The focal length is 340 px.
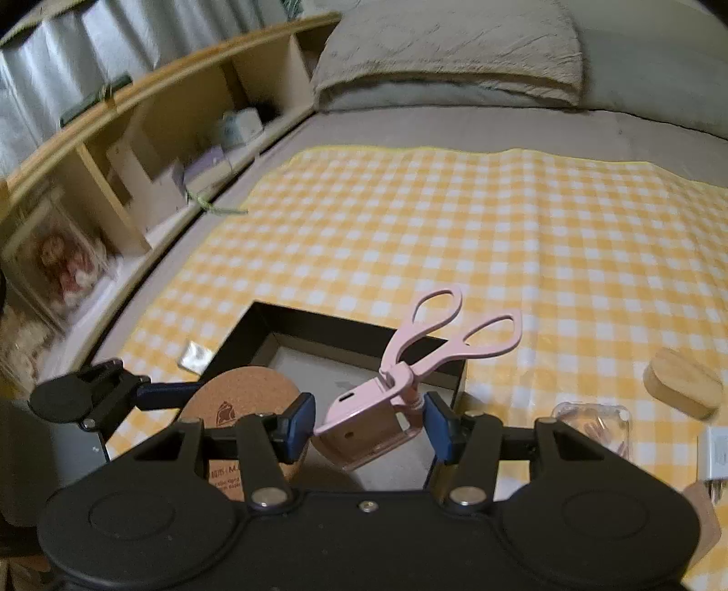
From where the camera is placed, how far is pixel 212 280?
17.42 inches

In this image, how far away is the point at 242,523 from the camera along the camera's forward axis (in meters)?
0.047

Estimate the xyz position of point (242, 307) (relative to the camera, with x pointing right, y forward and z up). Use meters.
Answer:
(-0.160, 0.398, 0.011)

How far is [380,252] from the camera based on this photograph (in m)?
0.420

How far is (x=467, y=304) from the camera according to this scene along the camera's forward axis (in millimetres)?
341

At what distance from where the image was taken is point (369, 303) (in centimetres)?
37.1

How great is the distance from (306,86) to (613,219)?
889mm

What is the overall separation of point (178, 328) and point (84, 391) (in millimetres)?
268

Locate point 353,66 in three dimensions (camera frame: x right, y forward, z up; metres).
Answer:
(-0.047, 0.696, 0.638)

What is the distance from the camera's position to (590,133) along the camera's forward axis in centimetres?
52.6

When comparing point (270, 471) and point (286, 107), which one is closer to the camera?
point (270, 471)

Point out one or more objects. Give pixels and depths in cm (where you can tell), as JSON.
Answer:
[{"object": "wooden block", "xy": [683, 382]}, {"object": "cloth", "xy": [501, 218], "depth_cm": 41.3}, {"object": "black box", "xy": [346, 330], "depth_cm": 27.7}, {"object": "pink eyelash curler", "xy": [396, 379], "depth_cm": 12.9}]

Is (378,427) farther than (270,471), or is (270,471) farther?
(378,427)

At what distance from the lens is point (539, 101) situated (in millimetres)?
630

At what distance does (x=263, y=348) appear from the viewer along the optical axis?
1.054ft

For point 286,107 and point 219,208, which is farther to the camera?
point 286,107

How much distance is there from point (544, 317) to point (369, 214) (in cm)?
28.9

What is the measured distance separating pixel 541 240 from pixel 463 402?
0.757 feet
